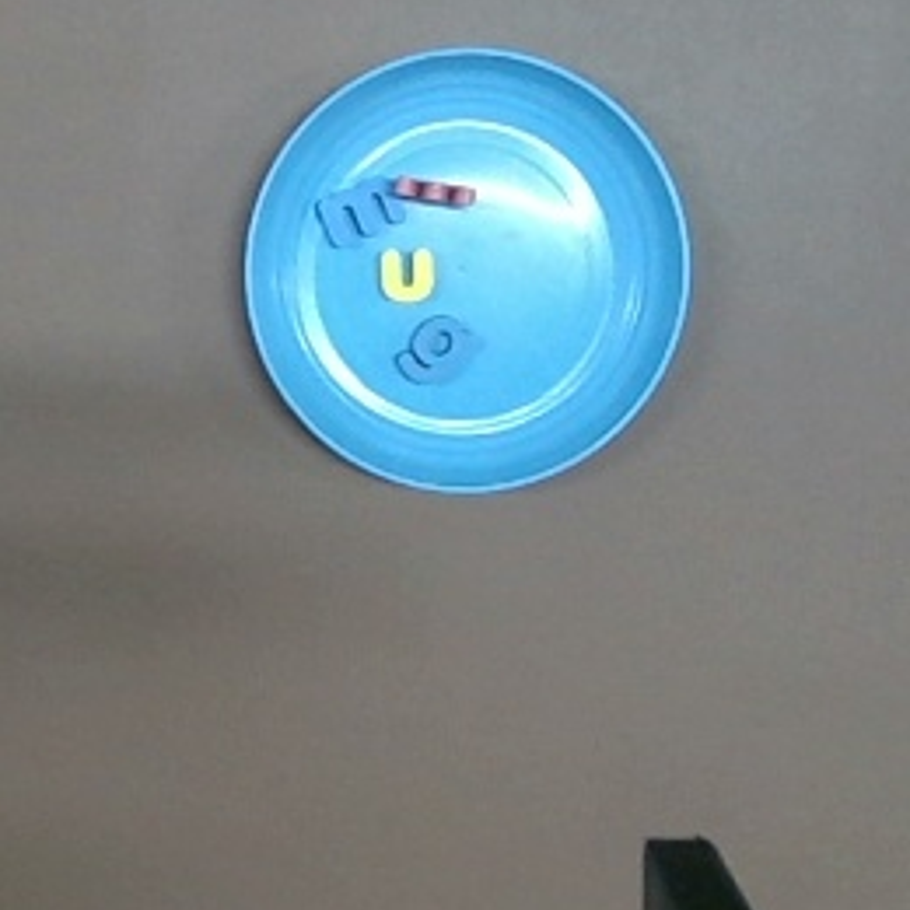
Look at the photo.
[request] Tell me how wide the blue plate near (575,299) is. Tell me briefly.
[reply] The blue plate near (575,299) is roughly 20.0 cm across.
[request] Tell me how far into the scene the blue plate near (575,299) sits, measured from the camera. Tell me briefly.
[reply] The camera sees the blue plate near (575,299) at a depth of 62.0 cm.
